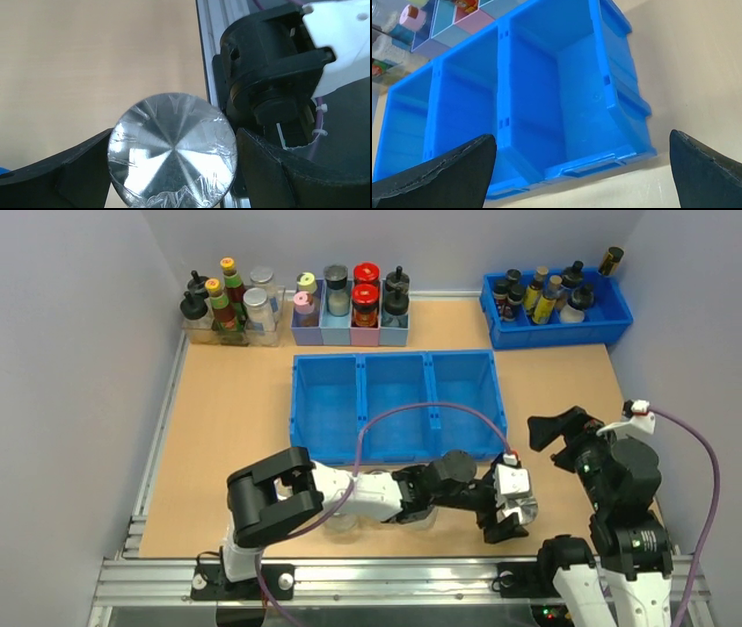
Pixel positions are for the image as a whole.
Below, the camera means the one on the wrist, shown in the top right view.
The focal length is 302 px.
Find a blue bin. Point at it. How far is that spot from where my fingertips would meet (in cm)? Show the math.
Where the fingertips would meet: pixel (581, 139), depth ≈ 14.9 cm
Blue bin: pixel (568, 91), depth ≈ 46.9 cm
Ahead = object depth - fingertip depth = 46.9 - 14.9 = 32.0 cm
Right of the fingertips ≈ -3.1 cm
Down from the fingertips ≈ -3.4 cm
Straight-line distance = √(ahead² + right² + down²) = √(32.0² + (-3.1)² + (-3.4)²) = 32.3 cm
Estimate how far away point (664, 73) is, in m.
0.39
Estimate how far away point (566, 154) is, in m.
0.43
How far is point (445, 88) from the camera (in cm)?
47.7
